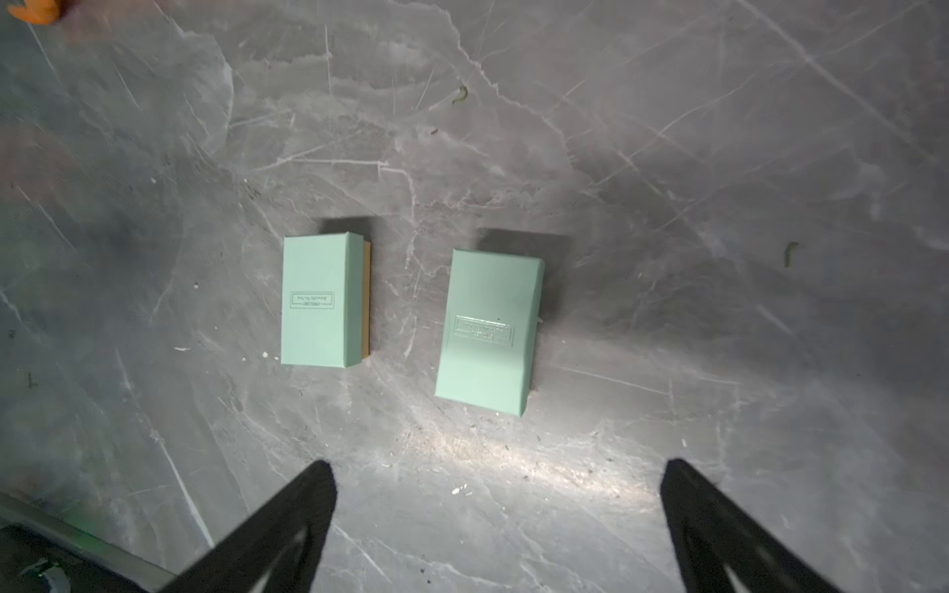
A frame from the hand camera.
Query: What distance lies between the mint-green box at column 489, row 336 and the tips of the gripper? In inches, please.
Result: 3.6 inches.
